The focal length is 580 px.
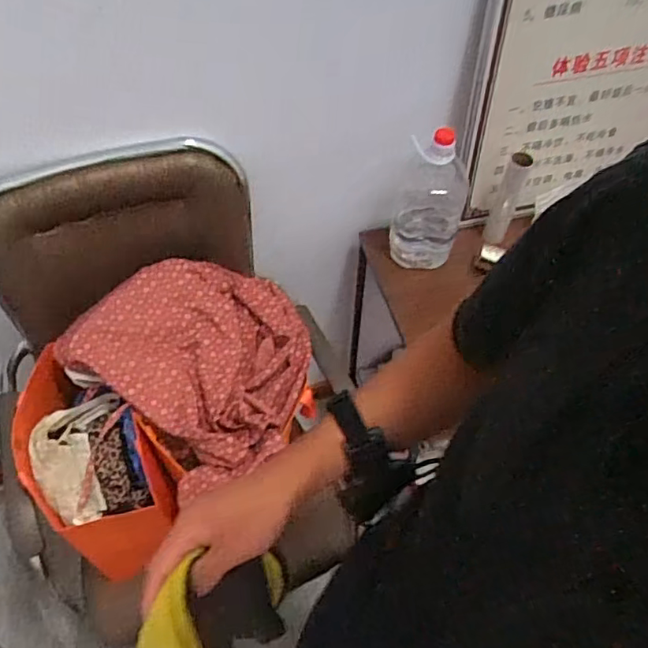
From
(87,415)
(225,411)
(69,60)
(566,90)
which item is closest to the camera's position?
(69,60)

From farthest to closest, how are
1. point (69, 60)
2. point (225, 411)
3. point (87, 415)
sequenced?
point (87, 415) → point (225, 411) → point (69, 60)

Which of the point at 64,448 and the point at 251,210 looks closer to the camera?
the point at 64,448

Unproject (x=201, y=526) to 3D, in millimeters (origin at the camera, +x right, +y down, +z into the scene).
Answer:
(-94, 155, 449)

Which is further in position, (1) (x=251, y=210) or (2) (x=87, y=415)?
(1) (x=251, y=210)

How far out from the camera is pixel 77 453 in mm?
879

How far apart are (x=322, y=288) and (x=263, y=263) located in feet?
0.508

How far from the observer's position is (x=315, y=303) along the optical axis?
1.248 meters

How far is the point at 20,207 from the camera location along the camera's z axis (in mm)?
851

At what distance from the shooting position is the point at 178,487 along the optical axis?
80.9 cm

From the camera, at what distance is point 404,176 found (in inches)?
43.94

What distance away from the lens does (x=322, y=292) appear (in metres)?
1.241

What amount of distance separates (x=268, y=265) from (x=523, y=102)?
0.549m

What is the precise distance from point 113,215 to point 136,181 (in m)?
0.070

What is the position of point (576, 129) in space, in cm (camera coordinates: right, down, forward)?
(47.3, -36.4, 109.6)

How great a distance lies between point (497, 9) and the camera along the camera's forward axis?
3.021ft

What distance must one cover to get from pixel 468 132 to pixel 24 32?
0.715m

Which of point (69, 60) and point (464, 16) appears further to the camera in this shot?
point (464, 16)

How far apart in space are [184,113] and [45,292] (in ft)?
1.237

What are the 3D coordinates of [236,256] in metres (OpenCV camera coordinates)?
(-0.165, -0.128, 1.108)

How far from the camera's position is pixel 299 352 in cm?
95.6

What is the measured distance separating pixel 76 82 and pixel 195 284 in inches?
12.72

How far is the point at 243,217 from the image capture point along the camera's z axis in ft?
3.459
